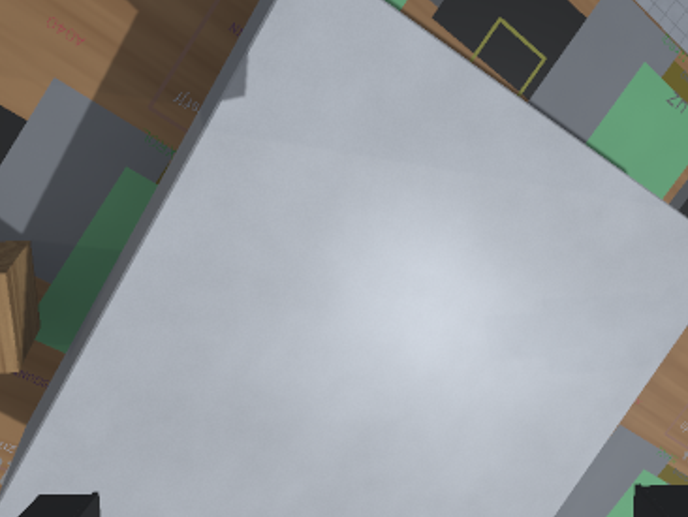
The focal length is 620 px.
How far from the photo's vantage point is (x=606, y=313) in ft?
0.814

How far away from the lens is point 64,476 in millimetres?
215

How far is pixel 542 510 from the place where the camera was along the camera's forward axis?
0.275 meters

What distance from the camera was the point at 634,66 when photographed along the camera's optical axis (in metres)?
0.275

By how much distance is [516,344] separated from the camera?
0.795ft

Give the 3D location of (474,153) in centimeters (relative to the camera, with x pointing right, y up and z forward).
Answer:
(4.5, 3.6, 21.2)

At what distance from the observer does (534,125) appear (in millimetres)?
214

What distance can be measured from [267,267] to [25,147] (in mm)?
102

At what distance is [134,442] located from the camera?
8.54 inches

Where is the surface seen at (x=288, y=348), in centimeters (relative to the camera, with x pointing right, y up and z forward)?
(-1.9, -3.1, 21.9)

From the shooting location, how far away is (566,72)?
268 mm
